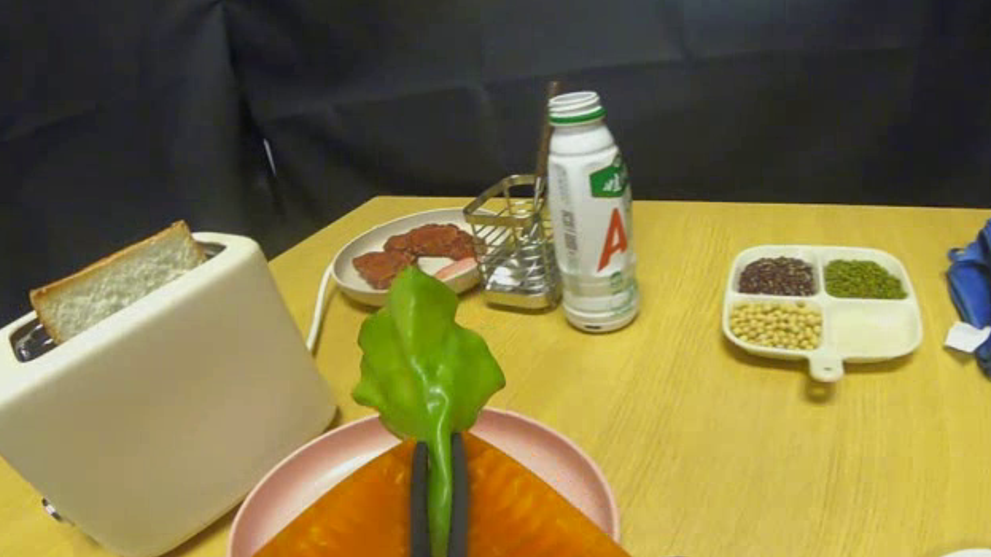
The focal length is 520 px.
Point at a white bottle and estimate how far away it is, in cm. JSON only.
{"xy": [590, 215], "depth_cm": 34.8}
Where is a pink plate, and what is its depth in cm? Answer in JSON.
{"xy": [557, 452], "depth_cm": 25.3}
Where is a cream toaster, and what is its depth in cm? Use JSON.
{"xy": [158, 416], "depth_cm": 23.0}
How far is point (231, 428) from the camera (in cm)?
26.9
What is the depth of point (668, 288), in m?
0.42
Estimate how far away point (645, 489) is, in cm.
23.9
